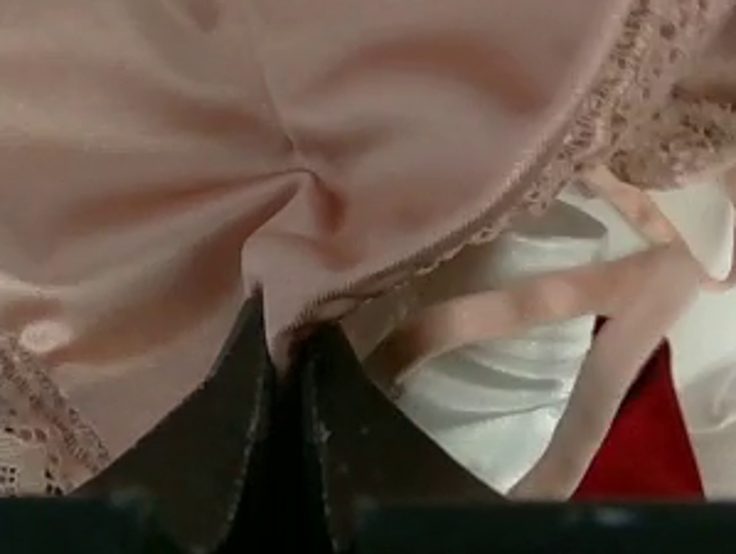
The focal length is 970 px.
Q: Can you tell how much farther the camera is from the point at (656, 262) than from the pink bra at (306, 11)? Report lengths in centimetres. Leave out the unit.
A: 3.7
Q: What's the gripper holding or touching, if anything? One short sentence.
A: It's pinching the edge of the shiny pink fabric.
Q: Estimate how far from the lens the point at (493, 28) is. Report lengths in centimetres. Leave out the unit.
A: 12.1
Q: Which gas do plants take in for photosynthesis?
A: Carbon dioxide
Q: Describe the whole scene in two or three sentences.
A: A shiny pink garment with lace edging fills most of the view, with creases running toward the dark gripper jaws at the bottom. On the right, pink straps cross over shiny white fabric, and a patch of red shows beneath them.
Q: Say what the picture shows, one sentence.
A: A close-up of a dark gripper at a shiny pink lace-trimmed garment, with white and red material behind it.
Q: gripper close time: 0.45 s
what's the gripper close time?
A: 0.45 s
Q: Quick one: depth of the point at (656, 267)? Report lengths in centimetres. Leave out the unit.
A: 16.5
